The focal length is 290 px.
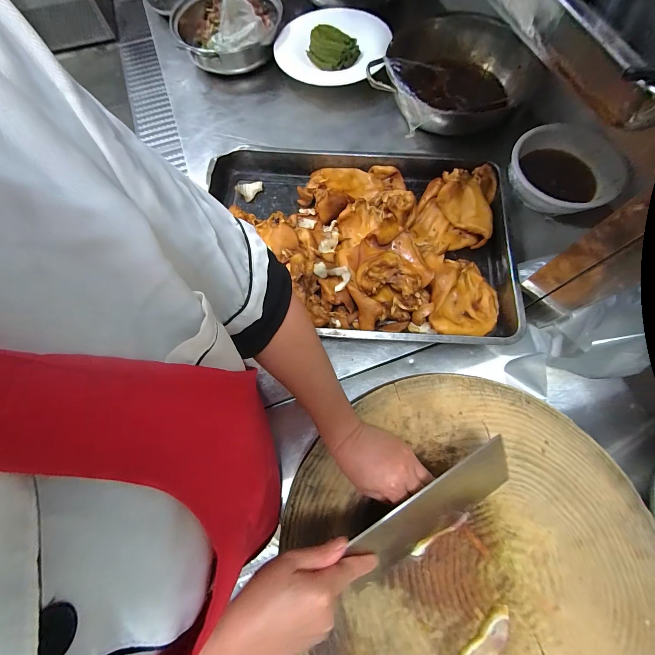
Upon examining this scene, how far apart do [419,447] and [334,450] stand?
0.12 meters

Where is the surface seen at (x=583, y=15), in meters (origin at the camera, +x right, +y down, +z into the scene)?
(0.198, -0.241, 0.222)

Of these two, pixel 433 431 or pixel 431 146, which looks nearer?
pixel 433 431

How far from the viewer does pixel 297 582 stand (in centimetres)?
25.9

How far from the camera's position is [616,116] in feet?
0.81

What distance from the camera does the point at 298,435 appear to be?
0.48 metres

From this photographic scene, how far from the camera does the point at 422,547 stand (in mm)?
352

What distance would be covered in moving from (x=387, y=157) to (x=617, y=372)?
55.4 centimetres

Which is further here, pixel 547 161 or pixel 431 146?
pixel 431 146

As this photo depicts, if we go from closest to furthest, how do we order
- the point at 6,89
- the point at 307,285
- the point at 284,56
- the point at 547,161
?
the point at 6,89 → the point at 307,285 → the point at 547,161 → the point at 284,56

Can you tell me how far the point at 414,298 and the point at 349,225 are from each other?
19.0cm

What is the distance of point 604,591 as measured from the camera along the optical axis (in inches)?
13.39

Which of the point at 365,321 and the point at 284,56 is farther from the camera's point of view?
the point at 284,56

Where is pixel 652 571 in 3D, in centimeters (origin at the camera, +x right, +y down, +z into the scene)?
(38.5, 28.9, 34.2)

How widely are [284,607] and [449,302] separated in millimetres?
464

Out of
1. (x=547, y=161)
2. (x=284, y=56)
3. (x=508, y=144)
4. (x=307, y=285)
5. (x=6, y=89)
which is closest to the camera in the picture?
(x=6, y=89)

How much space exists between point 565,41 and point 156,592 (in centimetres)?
51.3

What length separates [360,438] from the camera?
0.35 metres

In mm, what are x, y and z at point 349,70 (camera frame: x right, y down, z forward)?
(52, -613, 688)

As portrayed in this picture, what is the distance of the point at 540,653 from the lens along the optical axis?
32.8 centimetres

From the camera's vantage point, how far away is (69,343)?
11.9 cm

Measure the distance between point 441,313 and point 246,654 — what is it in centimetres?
48.4

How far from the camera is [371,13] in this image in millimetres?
737
